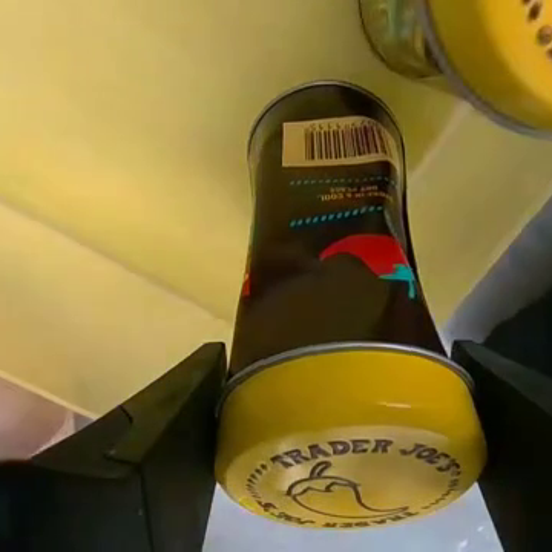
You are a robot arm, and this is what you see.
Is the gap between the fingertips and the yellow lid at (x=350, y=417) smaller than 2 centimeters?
No.
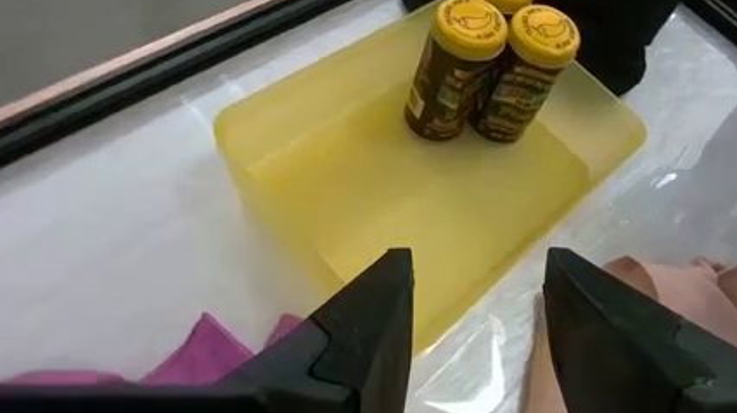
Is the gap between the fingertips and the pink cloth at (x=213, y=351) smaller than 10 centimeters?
No.
